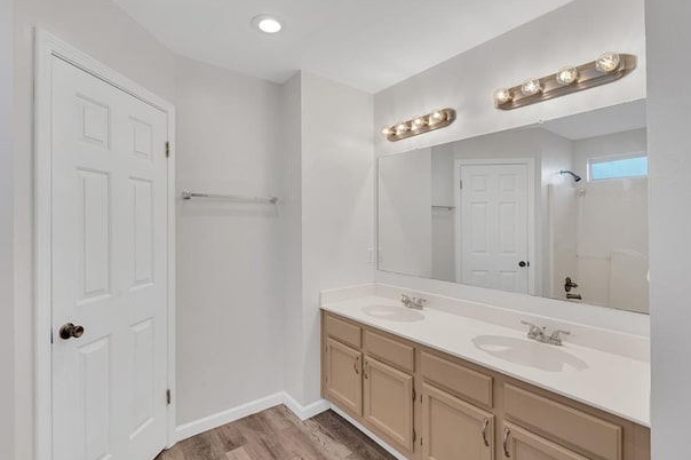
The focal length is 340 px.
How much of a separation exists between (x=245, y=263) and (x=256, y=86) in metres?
1.31

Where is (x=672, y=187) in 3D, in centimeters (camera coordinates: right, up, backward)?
(45, 6, -48)

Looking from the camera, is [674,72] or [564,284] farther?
[564,284]

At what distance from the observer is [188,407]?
2.20 meters

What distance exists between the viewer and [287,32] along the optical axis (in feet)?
6.34

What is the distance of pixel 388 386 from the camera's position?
1978 mm

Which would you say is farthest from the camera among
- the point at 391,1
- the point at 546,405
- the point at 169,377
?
the point at 169,377

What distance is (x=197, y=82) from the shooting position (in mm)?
2227

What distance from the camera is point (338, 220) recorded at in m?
2.60

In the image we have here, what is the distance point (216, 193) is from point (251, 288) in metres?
0.72

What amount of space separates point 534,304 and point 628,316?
0.40 metres

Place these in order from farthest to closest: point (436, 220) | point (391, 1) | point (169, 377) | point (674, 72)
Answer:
point (436, 220), point (169, 377), point (391, 1), point (674, 72)

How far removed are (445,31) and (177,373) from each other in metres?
2.62

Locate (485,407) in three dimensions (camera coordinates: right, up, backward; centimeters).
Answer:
(61, -78, -150)

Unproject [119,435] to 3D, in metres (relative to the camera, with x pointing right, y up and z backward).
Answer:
(-1.14, -1.04, -1.69)

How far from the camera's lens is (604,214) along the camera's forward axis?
5.53 ft

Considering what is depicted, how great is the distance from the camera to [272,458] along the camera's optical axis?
2.01m

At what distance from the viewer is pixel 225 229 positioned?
235 centimetres

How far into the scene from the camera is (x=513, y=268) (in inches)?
79.0

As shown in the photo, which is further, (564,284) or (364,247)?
(364,247)

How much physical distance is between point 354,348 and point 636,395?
140cm

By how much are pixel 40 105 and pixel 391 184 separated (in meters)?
2.12

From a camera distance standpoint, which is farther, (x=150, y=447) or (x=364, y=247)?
(x=364, y=247)
